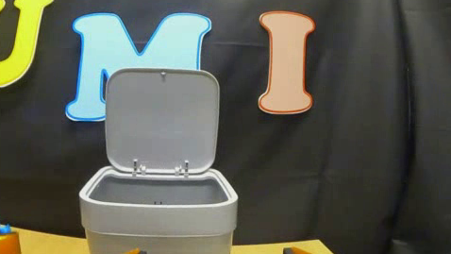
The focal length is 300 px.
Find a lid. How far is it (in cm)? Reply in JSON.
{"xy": [163, 100], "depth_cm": 48.8}
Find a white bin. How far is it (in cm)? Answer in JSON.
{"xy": [125, 194], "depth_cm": 49.9}
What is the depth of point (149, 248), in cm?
31.1
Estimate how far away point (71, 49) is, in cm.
67.5
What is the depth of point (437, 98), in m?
0.610
